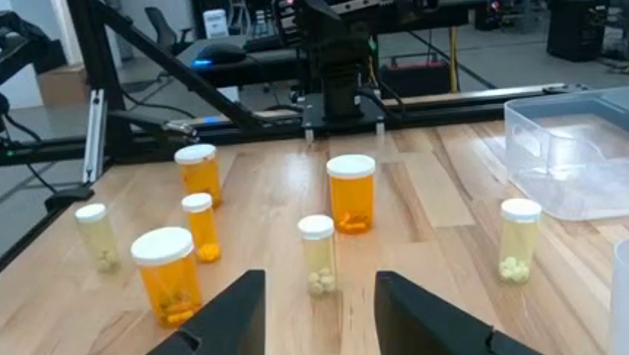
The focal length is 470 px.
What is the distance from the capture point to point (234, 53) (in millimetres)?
1155

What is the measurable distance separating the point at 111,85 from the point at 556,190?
620 mm

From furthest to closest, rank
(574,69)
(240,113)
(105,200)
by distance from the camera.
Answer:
1. (574,69)
2. (240,113)
3. (105,200)

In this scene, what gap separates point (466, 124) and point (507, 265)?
405 mm

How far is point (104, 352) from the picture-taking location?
0.328 meters

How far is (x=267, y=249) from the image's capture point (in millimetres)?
447

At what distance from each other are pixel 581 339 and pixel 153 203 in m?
0.461

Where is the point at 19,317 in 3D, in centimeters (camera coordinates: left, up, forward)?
(24.9, -11.8, 37.4)

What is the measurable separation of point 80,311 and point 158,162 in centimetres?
36.7

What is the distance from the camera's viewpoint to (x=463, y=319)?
0.079 meters

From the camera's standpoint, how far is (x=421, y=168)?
1.963 feet

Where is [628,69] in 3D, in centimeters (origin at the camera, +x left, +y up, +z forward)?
(-245.9, 84.0, 394.0)

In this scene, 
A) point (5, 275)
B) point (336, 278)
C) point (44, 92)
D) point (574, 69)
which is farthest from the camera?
point (44, 92)

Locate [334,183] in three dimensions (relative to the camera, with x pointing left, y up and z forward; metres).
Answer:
(-0.018, -0.006, 0.444)

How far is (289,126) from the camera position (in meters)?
0.756

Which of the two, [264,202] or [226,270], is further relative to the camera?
[264,202]

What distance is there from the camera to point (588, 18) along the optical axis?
419.0cm

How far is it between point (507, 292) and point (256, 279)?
1.025 ft

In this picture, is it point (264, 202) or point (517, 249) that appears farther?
point (264, 202)

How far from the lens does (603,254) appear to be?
39.6 cm

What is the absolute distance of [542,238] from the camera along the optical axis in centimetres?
42.5

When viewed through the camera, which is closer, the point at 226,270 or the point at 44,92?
the point at 226,270

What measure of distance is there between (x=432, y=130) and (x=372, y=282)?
0.396 metres
